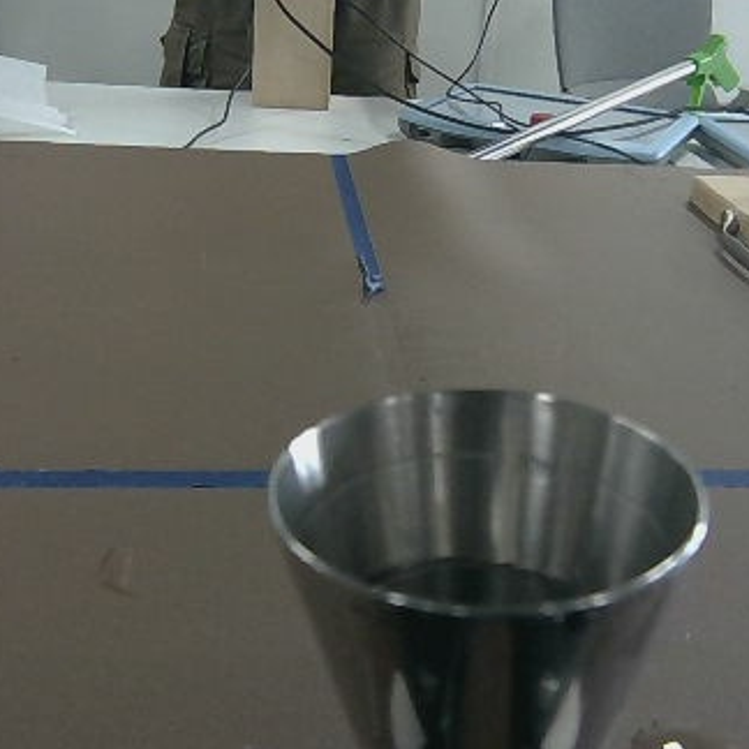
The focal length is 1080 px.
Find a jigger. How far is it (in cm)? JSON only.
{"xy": [491, 542], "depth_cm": 19.9}
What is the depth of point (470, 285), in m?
0.51
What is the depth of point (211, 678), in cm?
25.8
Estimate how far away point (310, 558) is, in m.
0.16
